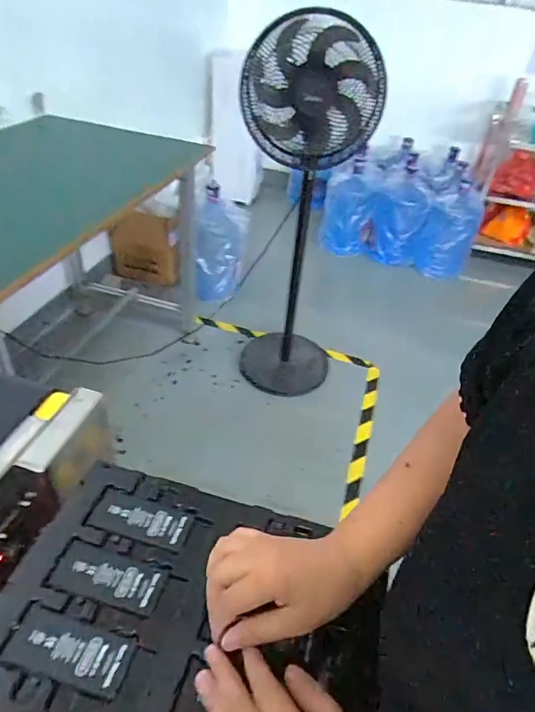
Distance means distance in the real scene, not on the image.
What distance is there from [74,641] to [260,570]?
168 millimetres

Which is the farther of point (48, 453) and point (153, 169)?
point (153, 169)

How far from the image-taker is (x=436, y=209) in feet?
7.022

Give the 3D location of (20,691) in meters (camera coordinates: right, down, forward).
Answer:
(-0.188, 0.255, 0.370)

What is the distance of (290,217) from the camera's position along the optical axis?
1885mm

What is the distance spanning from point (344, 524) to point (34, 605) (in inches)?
10.92

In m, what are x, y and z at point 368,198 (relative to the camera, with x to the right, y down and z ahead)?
(0.488, -0.759, 2.251)

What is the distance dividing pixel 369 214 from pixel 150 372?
1.337 meters

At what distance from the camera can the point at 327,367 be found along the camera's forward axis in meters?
1.744

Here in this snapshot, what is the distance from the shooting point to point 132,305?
1.751 metres

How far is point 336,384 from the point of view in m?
1.734

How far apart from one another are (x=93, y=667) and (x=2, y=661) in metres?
0.072

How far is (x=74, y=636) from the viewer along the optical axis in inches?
15.82

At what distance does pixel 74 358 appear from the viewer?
4.923 ft

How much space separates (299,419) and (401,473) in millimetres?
1286

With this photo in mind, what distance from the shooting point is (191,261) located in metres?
1.929

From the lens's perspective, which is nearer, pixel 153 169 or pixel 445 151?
pixel 153 169

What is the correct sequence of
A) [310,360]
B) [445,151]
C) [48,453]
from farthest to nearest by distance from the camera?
[445,151] → [310,360] → [48,453]

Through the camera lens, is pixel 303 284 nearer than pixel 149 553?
No

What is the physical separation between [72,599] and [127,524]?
0.080 meters

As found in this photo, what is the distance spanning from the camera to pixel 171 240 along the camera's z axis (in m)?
1.910

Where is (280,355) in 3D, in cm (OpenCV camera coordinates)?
(4.9, -0.4, 175.2)

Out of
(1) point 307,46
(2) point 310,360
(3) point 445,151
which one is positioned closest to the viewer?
(1) point 307,46
